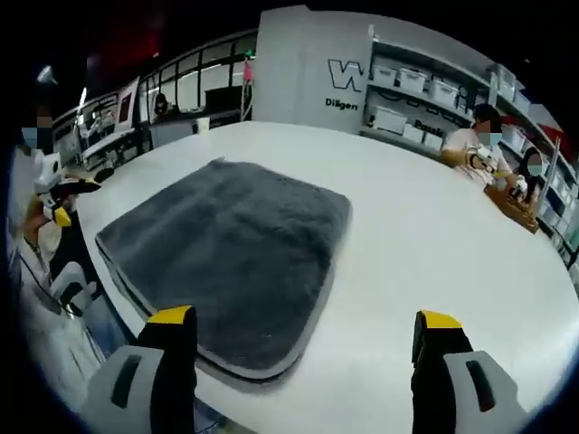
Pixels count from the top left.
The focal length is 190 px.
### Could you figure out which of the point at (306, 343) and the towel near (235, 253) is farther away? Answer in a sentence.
Between the point at (306, 343) and the towel near (235, 253), the one lying at greater depth is the towel near (235, 253).

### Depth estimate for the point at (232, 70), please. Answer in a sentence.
The point at (232, 70) lies at roughly 270.6 cm from the camera.

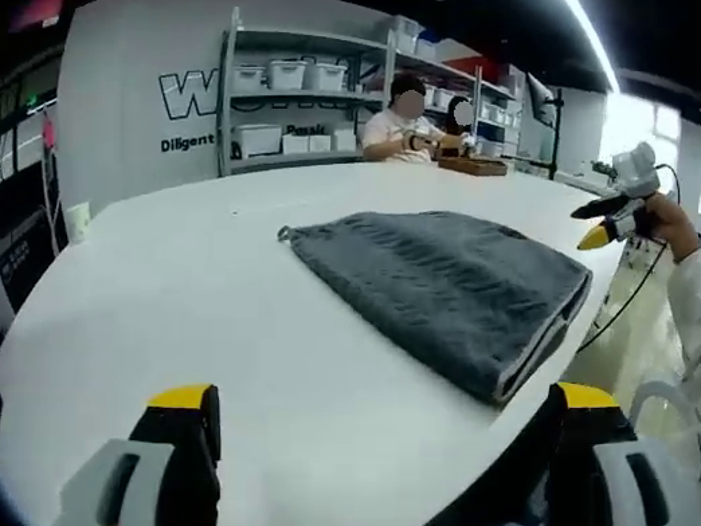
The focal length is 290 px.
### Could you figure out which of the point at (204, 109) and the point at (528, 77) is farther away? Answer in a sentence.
Between the point at (204, 109) and the point at (528, 77), the one lying at greater depth is the point at (204, 109).

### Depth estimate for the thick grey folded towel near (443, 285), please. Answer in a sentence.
The thick grey folded towel near (443, 285) lies at roughly 29.5 cm from the camera.

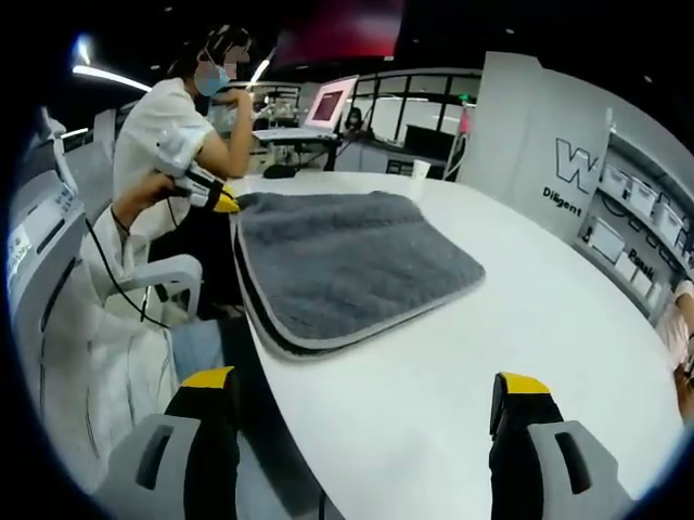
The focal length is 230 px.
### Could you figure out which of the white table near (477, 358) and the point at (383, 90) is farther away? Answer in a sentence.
Between the white table near (477, 358) and the point at (383, 90), the one lying at greater depth is the point at (383, 90).

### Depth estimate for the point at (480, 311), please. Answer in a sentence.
The point at (480, 311) lies at roughly 26.1 cm from the camera.

